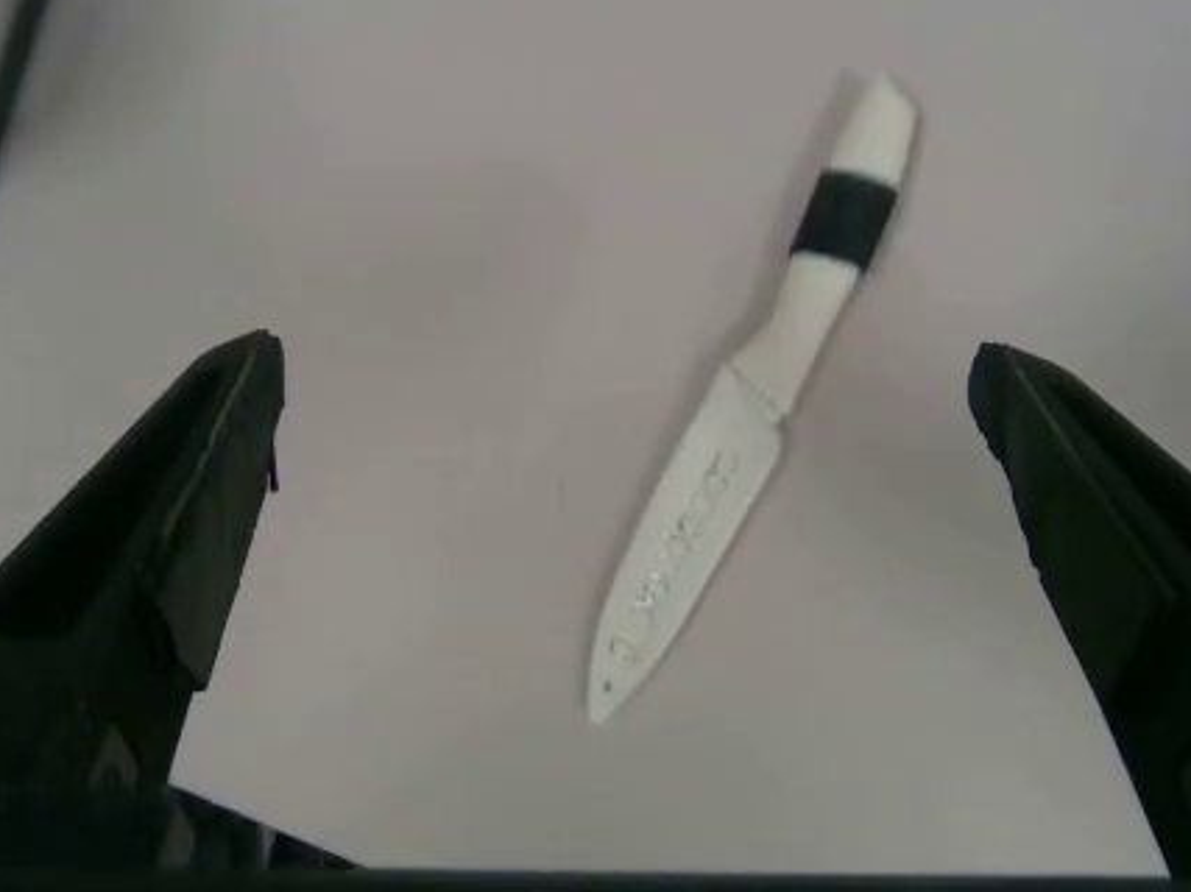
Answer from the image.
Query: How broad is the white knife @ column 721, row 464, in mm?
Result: 23 millimetres.
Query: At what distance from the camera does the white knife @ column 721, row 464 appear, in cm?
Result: 27.3 centimetres.
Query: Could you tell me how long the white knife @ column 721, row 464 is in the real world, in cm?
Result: 20.8 centimetres.
